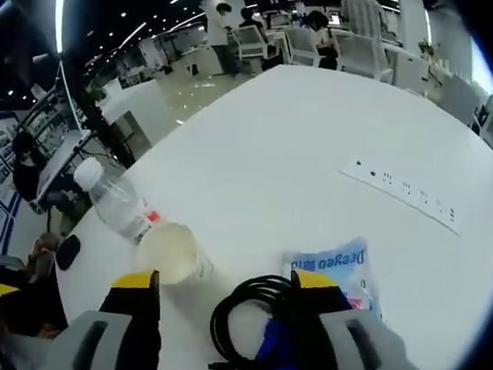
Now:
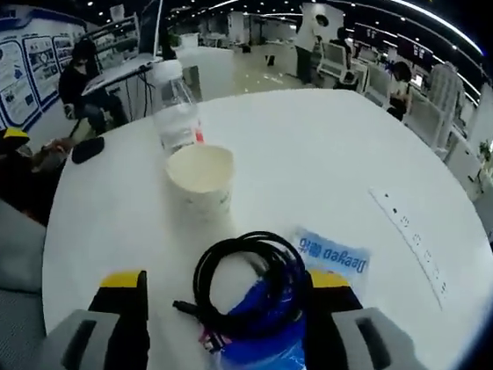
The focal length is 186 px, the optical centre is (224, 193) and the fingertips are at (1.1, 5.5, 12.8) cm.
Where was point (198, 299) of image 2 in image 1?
[226, 356]
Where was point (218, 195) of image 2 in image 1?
[195, 274]
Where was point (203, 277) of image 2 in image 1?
[221, 339]
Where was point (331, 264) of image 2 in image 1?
[329, 270]
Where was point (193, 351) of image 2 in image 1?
out of view
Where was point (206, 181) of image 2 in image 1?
[178, 267]
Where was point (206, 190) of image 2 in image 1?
[181, 277]
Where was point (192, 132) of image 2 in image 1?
[143, 218]
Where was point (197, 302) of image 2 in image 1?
[227, 359]
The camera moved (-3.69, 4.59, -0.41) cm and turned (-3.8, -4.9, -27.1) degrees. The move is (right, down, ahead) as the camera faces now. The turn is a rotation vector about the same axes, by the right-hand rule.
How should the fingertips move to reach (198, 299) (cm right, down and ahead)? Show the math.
Same point in image 1: (226, 356)
Lens distortion: too large to triangulate
Depth by eye ≈ 15.9 cm
Right of the camera ≈ -2.5 cm
Down from the camera ≈ 10.2 cm
Offset = (right, down, depth) − fingertips = (-2.5, 10.2, 15.9) − (1.1, 5.5, 12.8) = (-3.6, 4.7, 3.1) cm
Would closing now pinch that exact spot? no
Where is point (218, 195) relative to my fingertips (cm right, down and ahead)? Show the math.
Same point in image 1: (195, 274)
Lens distortion: too large to triangulate
Depth by eye ≈ 17.4 cm
Right of the camera = (x − centre x) × depth ÷ focal length = (218 − 224) × 17.4 ÷ 186 = -0.6 cm
Down from the camera = (y − centre y) × depth ÷ focal length = (195 − 193) × 17.4 ÷ 186 = 0.2 cm
Offset = (right, down, depth) − fingertips = (-0.6, 0.2, 17.4) − (1.1, 5.5, 12.8) = (-1.7, -5.3, 4.6) cm
Would closing now pinch that exact spot? no
